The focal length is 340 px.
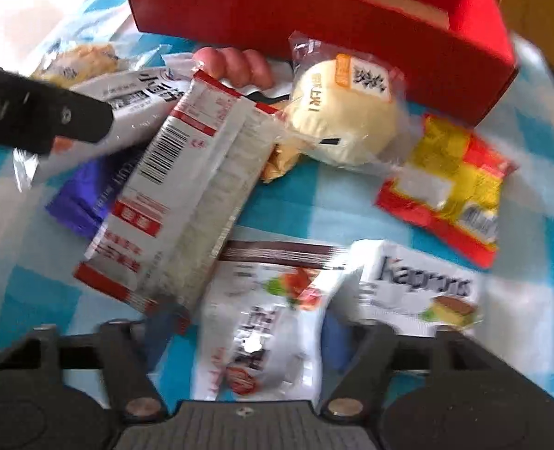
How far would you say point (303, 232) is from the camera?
178 millimetres

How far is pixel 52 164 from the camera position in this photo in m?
0.136

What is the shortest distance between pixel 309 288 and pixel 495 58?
180 millimetres

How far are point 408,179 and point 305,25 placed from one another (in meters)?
0.117

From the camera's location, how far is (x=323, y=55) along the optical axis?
17.5cm

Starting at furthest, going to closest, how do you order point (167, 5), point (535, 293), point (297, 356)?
point (167, 5) → point (535, 293) → point (297, 356)

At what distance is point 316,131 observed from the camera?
16.1 cm

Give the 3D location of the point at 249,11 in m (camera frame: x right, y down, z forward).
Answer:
(-0.015, -0.141, 0.196)

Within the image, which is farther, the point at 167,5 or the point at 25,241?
the point at 167,5

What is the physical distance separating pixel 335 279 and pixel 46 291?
156 mm

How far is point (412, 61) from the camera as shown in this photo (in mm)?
192

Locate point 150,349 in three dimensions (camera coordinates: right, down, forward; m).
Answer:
(-0.037, 0.037, 0.093)

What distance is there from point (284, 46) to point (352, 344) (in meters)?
0.200

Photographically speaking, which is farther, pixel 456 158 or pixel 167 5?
pixel 167 5

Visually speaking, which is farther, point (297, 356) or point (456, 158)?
point (456, 158)

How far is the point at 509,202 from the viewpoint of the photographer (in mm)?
194

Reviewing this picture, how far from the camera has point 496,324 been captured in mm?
159

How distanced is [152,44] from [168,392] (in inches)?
10.13

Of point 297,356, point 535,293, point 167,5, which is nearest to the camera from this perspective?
point 297,356

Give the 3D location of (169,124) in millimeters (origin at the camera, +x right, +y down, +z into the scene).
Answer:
(-53, -50, 160)

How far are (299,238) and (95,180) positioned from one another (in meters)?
0.120

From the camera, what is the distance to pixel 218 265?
165 mm

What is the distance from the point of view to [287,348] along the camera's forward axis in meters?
0.147
